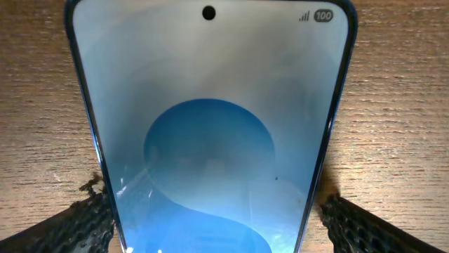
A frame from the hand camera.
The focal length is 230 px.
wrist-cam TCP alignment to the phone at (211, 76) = 0 in left / 2 in up
